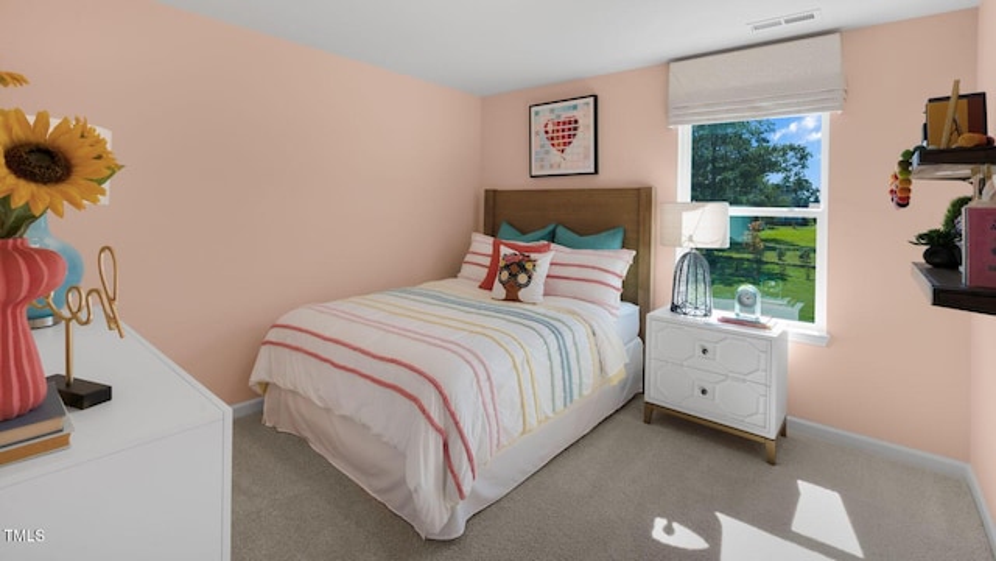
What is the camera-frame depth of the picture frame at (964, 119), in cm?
129.5
